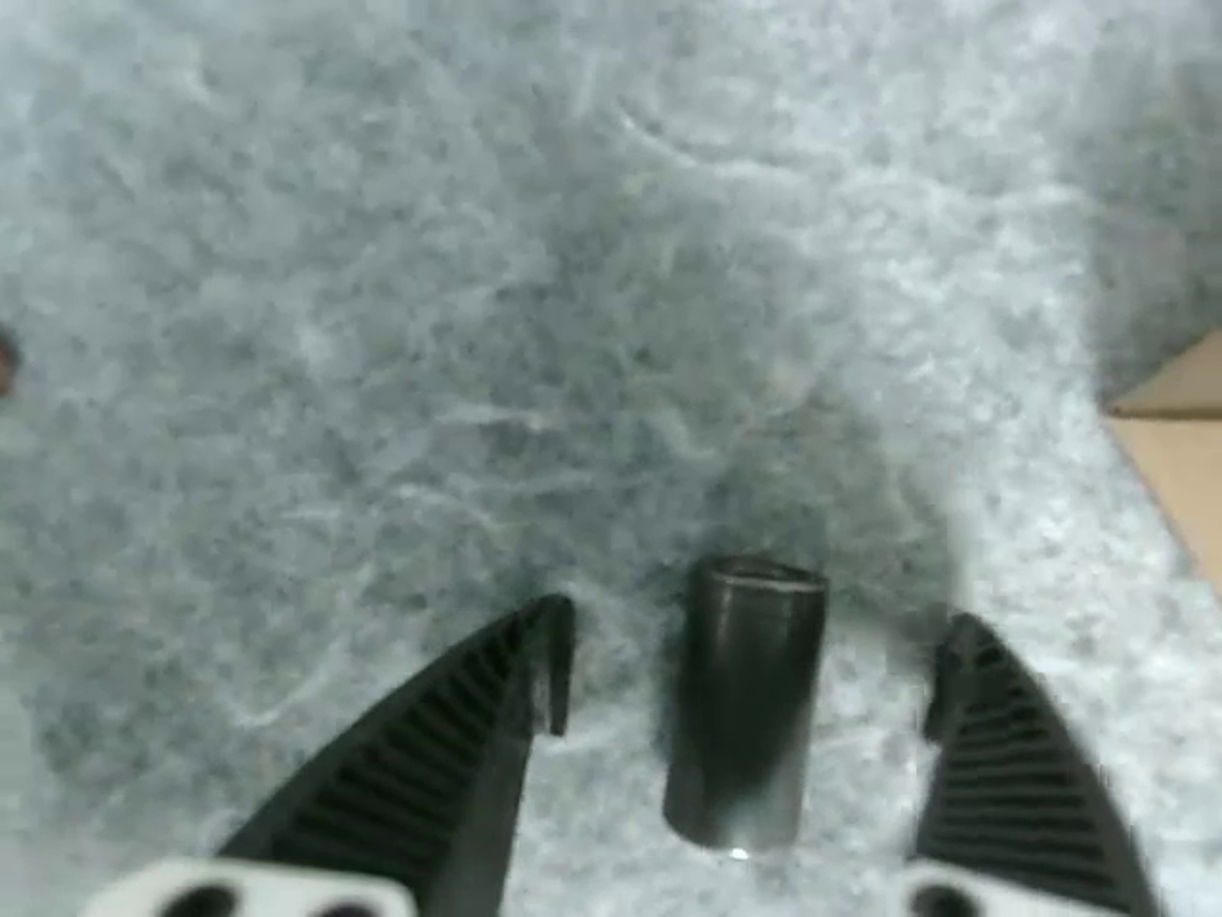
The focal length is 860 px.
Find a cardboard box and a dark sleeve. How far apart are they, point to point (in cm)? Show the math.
Cardboard box: pixel (1175, 449), depth ≈ 10.3 cm
Dark sleeve: pixel (743, 696), depth ≈ 9.9 cm
Offset in the image plane ≈ 5.9 cm
Depth offset = 10.3 - 9.9 = 0.4 cm
Distance = √(offset in the image plane² + depth offset²) = √(5.9² + 0.4²) = 5.9 cm
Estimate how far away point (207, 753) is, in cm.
10.6
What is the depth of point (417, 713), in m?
0.092
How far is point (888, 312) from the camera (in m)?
0.106
